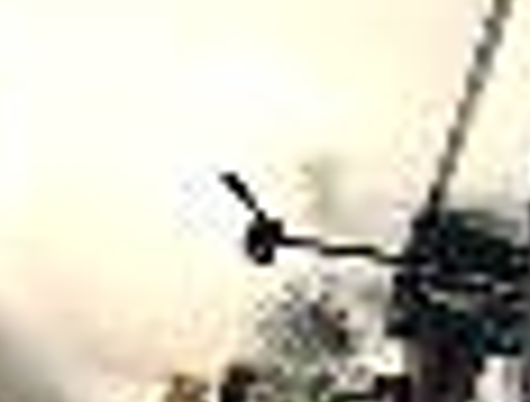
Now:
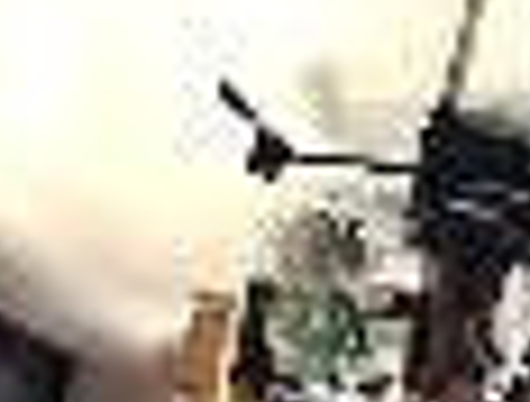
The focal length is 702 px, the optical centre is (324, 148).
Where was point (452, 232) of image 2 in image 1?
[434, 323]
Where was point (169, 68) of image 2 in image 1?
[166, 155]
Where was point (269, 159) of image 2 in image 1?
[265, 241]
